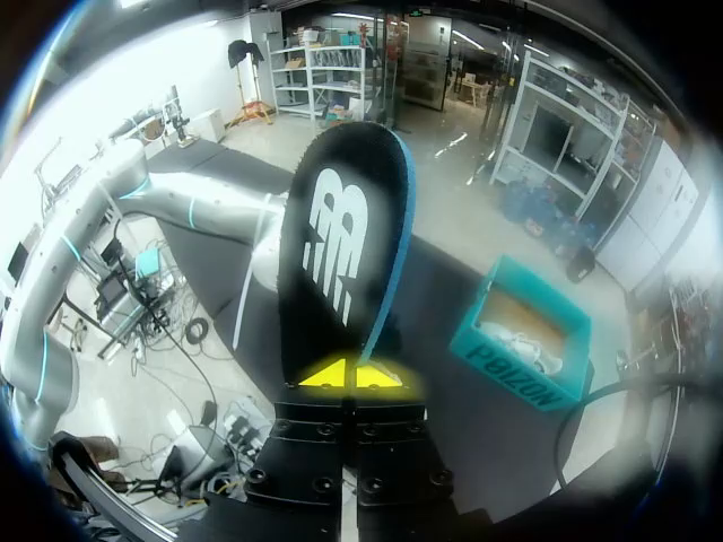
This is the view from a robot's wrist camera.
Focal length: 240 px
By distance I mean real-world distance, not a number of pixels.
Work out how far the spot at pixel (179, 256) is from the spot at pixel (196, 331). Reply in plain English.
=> It comes to 0.86 m.
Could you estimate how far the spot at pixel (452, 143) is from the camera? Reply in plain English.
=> Estimated at 3.09 m.
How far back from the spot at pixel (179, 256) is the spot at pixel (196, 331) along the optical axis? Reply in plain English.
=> Depth difference is 0.59 m.
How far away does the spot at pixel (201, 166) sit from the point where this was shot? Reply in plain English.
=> Roughly 1.28 m from the viewpoint.
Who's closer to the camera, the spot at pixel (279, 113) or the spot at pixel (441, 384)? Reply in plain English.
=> It looks like the spot at pixel (441, 384) is nearer.
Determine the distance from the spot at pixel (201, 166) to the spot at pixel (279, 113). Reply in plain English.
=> That's roughly 4.01 m.
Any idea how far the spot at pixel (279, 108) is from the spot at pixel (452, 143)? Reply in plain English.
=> They're about 3.54 m apart.
